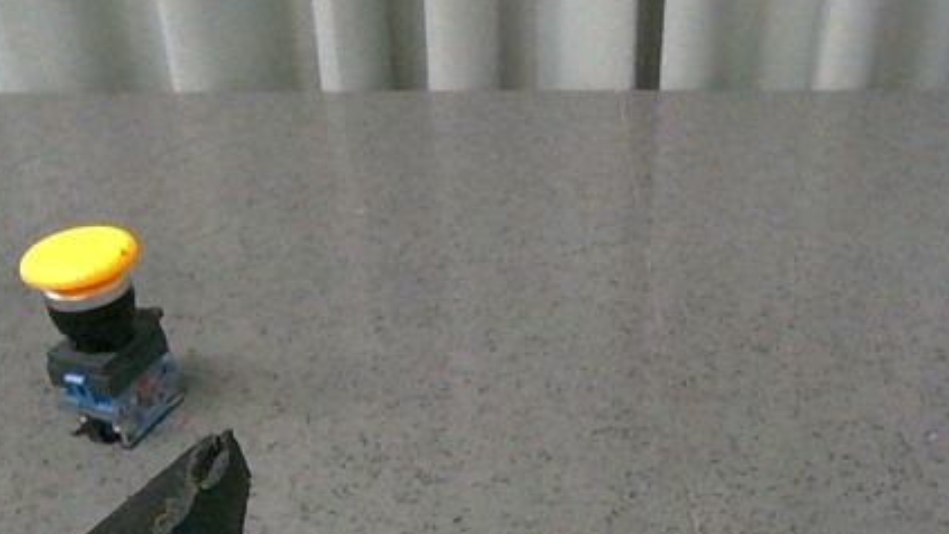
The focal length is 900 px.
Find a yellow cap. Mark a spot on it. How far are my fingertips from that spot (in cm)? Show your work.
Where the fingertips would meet: pixel (577, 455), depth ~ 10.0 cm
Yellow cap: pixel (81, 261), depth ~ 31.4 cm
Ahead = object depth - fingertip depth = 31.4 - 10.0 = 21.4 cm
Right of the fingertips ~ -15.8 cm
Down from the fingertips ~ -2.0 cm
Total distance = sqrt(ahead**2 + right**2 + down**2) = sqrt(21.4**2 + (-15.8)**2 + (-2.0)**2) = 26.7 cm
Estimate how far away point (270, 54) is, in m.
0.728
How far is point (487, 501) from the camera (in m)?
0.317
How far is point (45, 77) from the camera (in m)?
0.713
